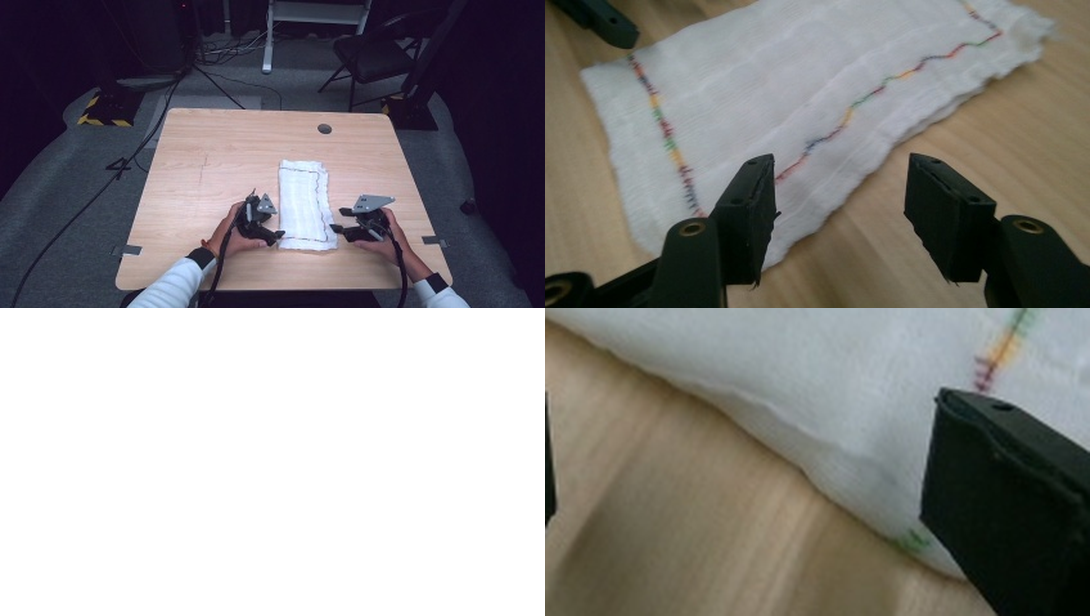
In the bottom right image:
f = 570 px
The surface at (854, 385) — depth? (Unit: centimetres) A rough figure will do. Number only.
13
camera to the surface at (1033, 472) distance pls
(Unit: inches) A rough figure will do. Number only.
3
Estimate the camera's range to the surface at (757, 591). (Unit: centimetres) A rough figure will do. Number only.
11
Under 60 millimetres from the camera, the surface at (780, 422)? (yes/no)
No
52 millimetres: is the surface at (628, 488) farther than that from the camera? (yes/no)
Yes
